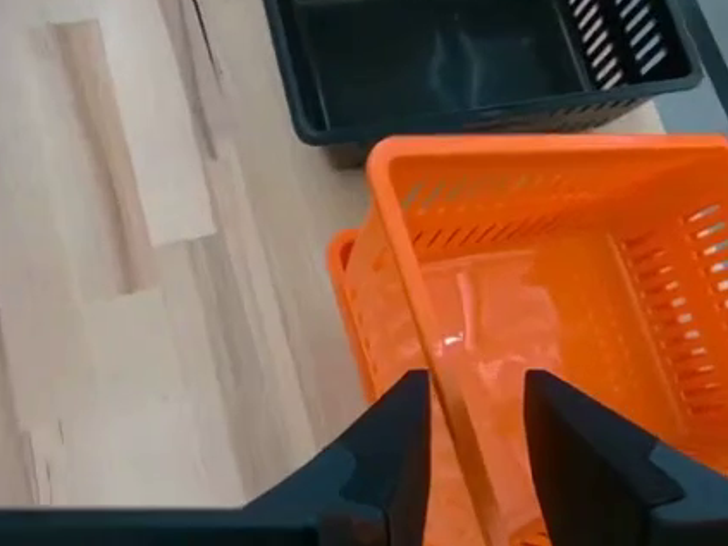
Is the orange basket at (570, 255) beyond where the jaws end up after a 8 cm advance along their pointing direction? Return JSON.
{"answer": true}
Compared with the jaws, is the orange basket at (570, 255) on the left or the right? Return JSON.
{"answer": "right"}
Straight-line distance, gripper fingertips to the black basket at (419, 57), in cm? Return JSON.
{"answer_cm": 38.0}
